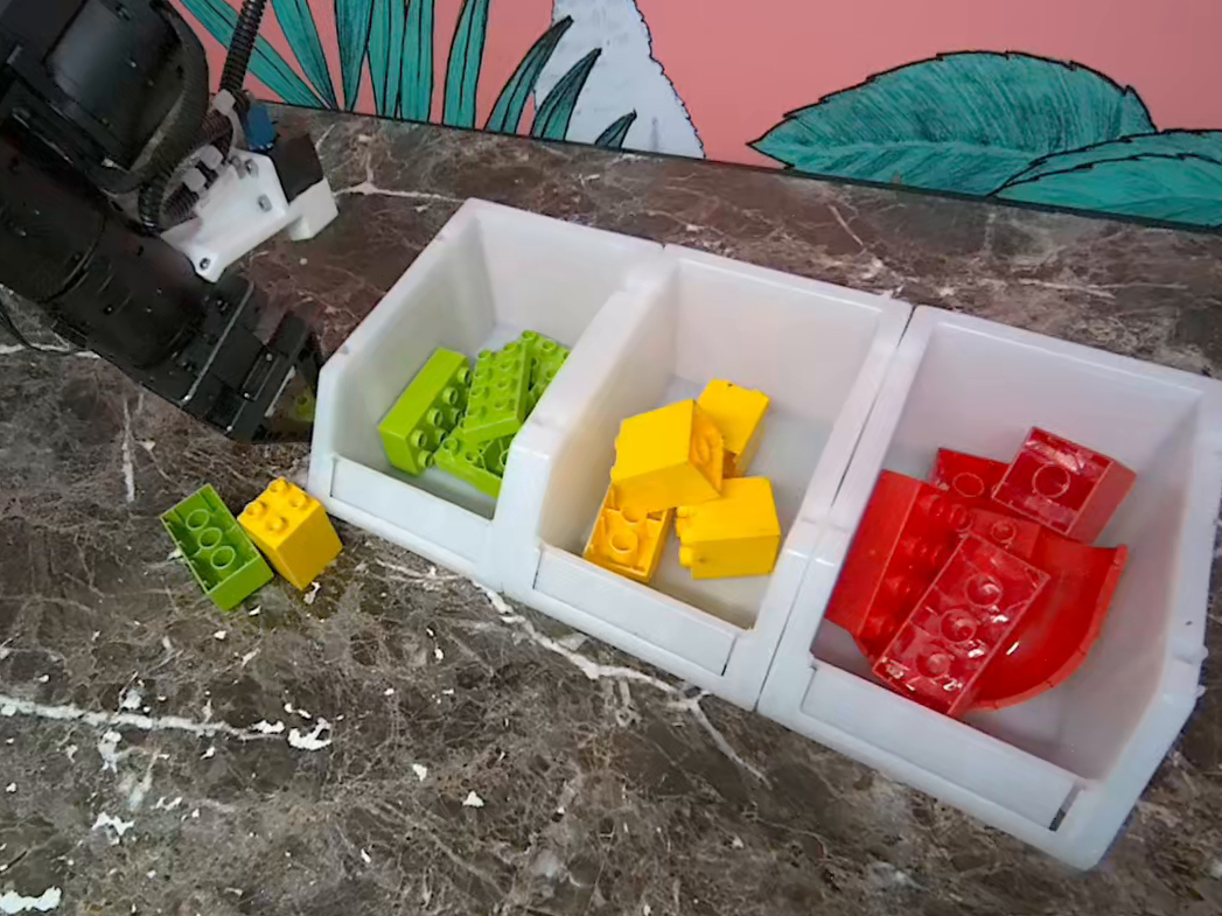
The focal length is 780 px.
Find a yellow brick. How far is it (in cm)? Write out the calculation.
Pixel: (287, 522)
Edges: (259, 496), (326, 566)
Apparent span = sqrt((326 - 259)^2 + (566 - 496)^2) = 97 px
Physical span ≈ 4.7 cm
Depth = focal length * physical span / apparent span = 780 * 4.7 / 97 = 37.8 cm
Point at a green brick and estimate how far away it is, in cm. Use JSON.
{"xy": [225, 560], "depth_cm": 41.1}
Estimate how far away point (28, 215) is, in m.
0.307
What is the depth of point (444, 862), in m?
0.329
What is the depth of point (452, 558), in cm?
37.2
